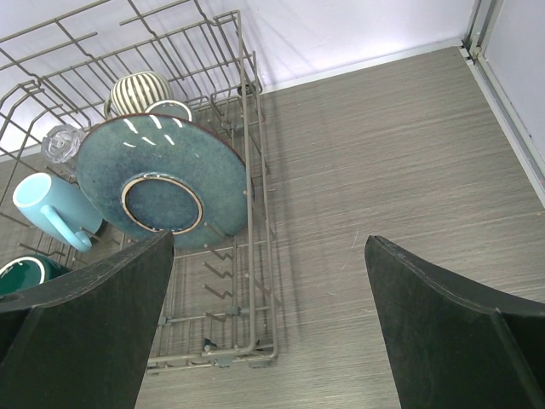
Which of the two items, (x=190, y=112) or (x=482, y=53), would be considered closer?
(x=190, y=112)

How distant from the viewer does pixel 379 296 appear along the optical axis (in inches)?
5.13

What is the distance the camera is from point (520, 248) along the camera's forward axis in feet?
1.315

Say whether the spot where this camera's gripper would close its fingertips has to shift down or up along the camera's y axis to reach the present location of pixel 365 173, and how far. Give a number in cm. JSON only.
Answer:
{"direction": "up", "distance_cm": 6.3}

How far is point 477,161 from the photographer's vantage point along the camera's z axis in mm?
462

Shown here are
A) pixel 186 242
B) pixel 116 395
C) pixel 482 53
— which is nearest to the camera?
pixel 116 395

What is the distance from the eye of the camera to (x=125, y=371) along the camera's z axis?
0.104 meters

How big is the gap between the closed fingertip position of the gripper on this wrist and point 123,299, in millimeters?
65

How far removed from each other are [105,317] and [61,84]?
0.659 metres

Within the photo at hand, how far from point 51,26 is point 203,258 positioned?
1.406ft

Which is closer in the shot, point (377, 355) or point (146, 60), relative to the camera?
point (377, 355)

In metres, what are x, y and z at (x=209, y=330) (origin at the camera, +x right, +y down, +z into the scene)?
(-0.086, 0.168, 0.443)

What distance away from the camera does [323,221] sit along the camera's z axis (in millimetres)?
475

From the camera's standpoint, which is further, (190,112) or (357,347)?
(190,112)

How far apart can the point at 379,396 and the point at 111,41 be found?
0.635 m

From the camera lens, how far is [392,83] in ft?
1.831

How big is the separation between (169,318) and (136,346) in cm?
38.1

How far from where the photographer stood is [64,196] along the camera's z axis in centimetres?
47.4

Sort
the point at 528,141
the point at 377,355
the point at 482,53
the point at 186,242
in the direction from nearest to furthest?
the point at 377,355, the point at 186,242, the point at 528,141, the point at 482,53

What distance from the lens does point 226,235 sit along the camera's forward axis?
434mm

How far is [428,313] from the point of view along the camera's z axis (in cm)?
8.9

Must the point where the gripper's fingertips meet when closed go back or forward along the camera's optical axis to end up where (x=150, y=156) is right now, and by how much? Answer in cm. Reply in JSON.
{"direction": "forward", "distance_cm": 19.6}

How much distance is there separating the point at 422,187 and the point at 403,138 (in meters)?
0.089

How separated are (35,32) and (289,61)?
413 millimetres

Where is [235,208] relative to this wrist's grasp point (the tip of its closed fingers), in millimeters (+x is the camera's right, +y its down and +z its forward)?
(-43, -13, 247)

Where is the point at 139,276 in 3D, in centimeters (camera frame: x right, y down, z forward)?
(-4.6, 2.5, 11.4)

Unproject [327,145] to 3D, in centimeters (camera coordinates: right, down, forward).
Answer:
(8.5, -9.4, 53.1)
